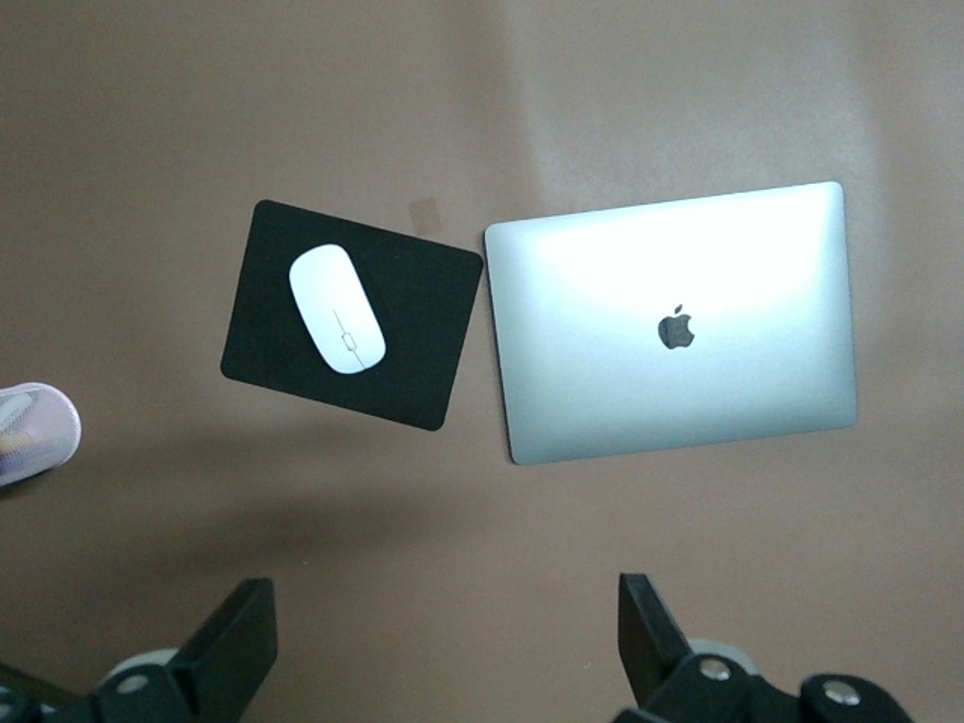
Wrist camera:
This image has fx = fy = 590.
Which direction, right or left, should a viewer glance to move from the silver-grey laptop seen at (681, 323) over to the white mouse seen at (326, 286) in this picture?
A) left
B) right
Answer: A
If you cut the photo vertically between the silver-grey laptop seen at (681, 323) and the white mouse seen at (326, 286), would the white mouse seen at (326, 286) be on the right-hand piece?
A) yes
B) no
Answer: B
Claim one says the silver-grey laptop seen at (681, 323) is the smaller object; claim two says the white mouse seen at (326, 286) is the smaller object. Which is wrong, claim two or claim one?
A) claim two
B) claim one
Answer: B
